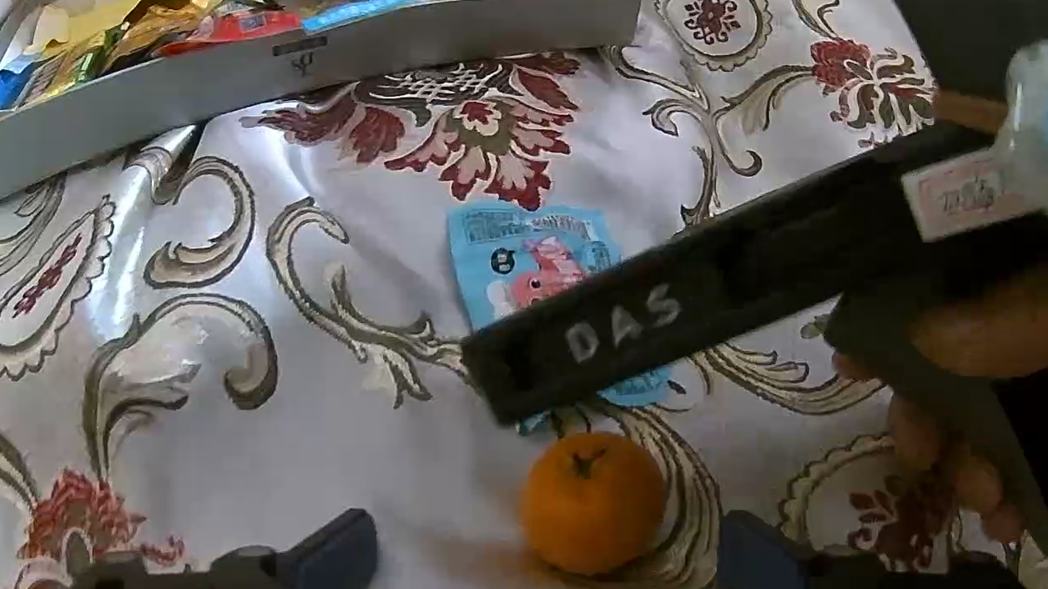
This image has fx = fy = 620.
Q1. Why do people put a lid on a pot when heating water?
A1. A lid keeps the heat in, so the water boils sooner.

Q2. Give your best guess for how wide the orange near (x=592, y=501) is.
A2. 36 millimetres.

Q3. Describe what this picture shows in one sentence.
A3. A hand holds a black handheld device marked DAS above a patterned cloth, where an orange fruit and a light blue packet lie near a grey box of colourful packets.

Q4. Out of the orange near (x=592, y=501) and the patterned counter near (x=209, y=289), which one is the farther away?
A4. The patterned counter.

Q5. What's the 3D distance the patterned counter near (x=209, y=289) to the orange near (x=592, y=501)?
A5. 130 millimetres.

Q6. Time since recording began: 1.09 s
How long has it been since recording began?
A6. It has been 1.09 seconds since recording began.

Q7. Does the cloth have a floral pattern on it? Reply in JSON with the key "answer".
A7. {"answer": "yes"}

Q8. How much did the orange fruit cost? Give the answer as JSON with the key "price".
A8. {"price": "can't tell from the photo"}

